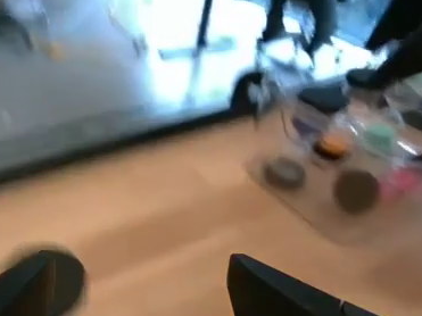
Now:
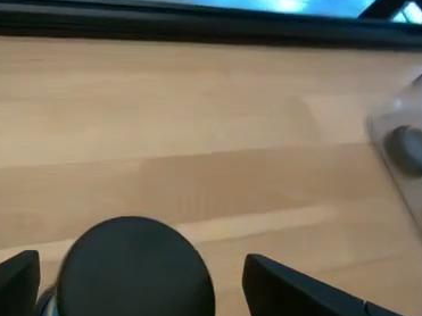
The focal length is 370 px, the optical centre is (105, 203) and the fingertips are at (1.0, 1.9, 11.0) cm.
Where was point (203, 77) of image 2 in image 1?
[114, 176]
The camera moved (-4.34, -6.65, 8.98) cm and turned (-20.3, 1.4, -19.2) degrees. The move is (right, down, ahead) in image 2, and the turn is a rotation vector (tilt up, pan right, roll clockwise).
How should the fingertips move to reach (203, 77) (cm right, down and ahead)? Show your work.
In image 1: (114, 176)
Lens distortion: small
Corrected for the turn = (114, 176) rotated by (20.3, -1.4, 19.2) degrees = (138, 41)
Shift in x = 138 - 203 = -65 px
Pixels from centre = 138 - 105 = 33 px
Depth = (focal length * move right - pixels from centre * move ahead) / shift = (370 * (-4.34) - 33 * 8.98) / (-65) = (-1605.8 - 296.34) / (-65) = -1902.14 / (-65) = 29.3 cm
Right of the camera = (x - centre x) * depth / focal length = (203 - 105) * 29.3 / 370 = 7.8 cm
Down from the camera = (y - centre y) * depth / focal length = (77 - 203) * 29.3 / 370 = -10.0 cm
Offset = (right, down, depth) - fingertips = (7.8, -10.0, 29.3) - (1.0, 1.9, 11.0) = (6.8, -11.9, 18.3) cm
Between the fingers? no
